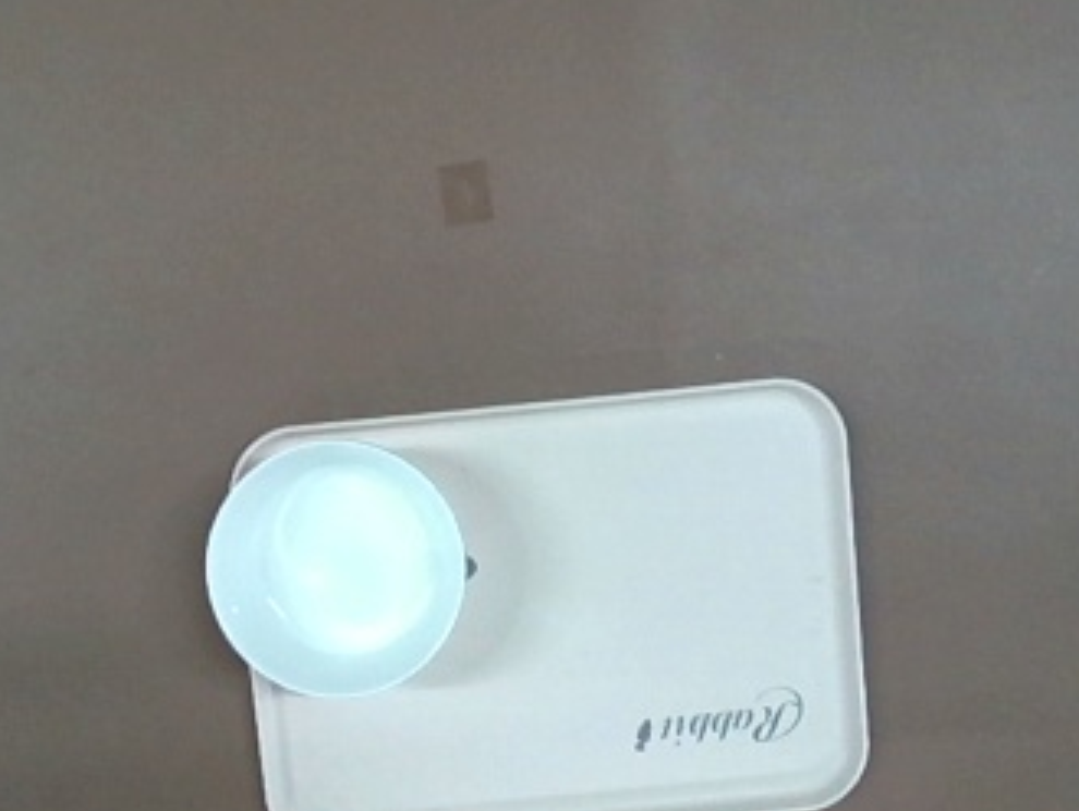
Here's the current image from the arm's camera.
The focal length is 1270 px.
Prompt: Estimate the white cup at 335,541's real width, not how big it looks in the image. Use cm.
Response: About 12.0 centimetres.

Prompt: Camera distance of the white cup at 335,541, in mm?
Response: It's 615 millimetres away.

